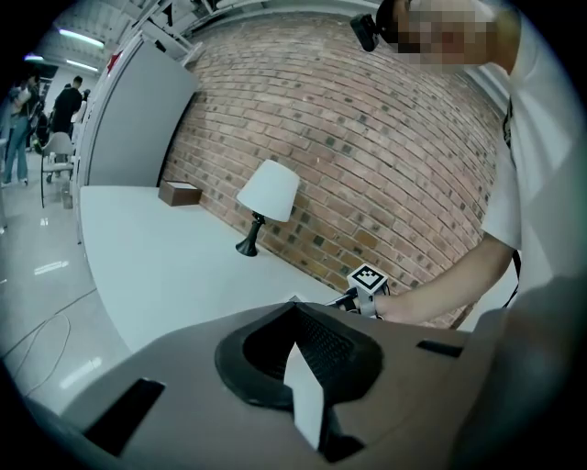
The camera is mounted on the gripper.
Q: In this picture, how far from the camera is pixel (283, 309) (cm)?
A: Seen from the camera, pixel (283, 309) lies at a depth of 9.4 cm.
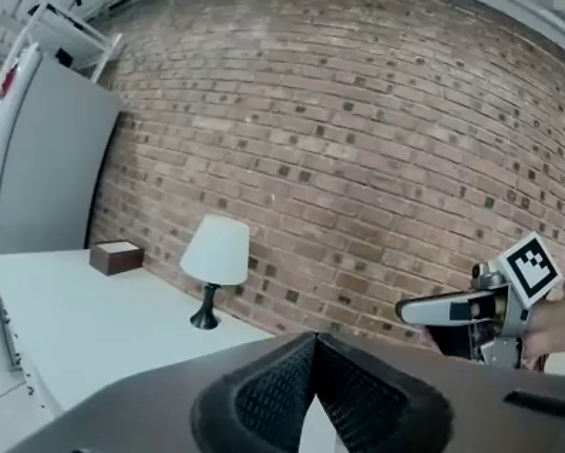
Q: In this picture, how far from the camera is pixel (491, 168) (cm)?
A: Seen from the camera, pixel (491, 168) lies at a depth of 53.3 cm.
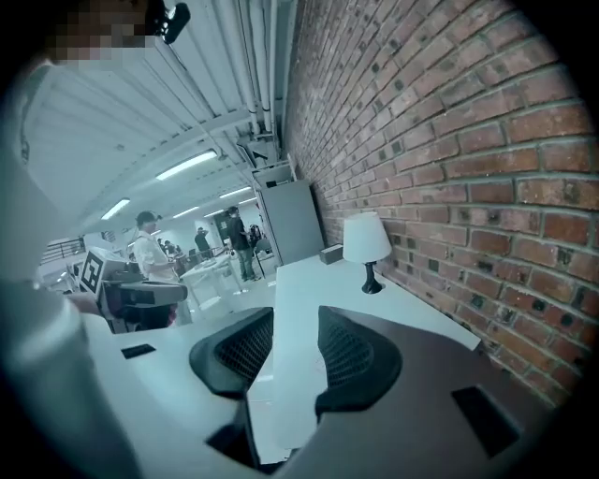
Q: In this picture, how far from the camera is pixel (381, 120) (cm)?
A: Seen from the camera, pixel (381, 120) lies at a depth of 37.9 cm.
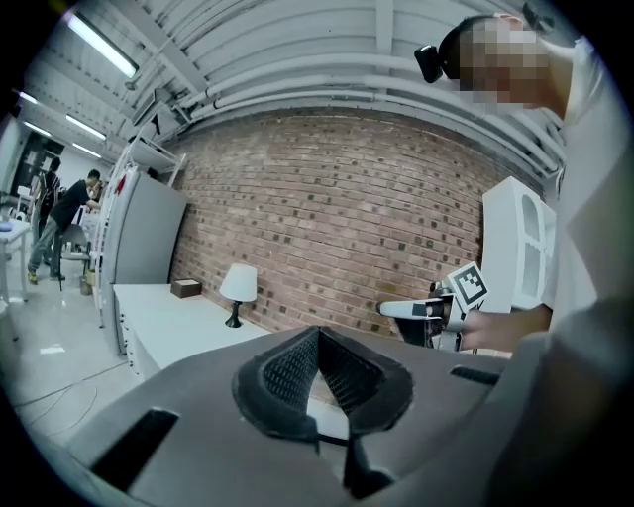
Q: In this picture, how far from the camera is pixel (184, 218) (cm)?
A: Seen from the camera, pixel (184, 218) lies at a depth of 113.6 cm.
